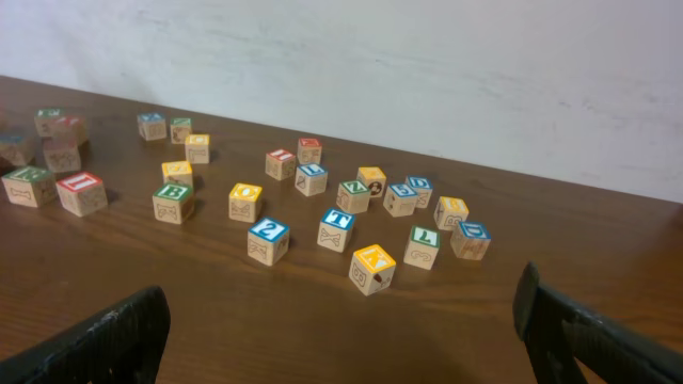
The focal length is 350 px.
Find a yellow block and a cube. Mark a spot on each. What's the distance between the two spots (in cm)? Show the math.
Yellow block: at (374, 256), depth ≈ 31.5 cm
Cube: at (29, 181), depth ≈ 33.9 cm
Difference in the image plane ≈ 34.5 cm
Depth difference = 33.9 - 31.5 = 2.4 cm
Distance = √(difference in the image plane² + depth difference²) = √(34.5² + 2.4²) = 34.6 cm
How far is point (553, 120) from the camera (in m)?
0.55
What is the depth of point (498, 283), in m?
0.36
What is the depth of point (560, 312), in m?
0.08
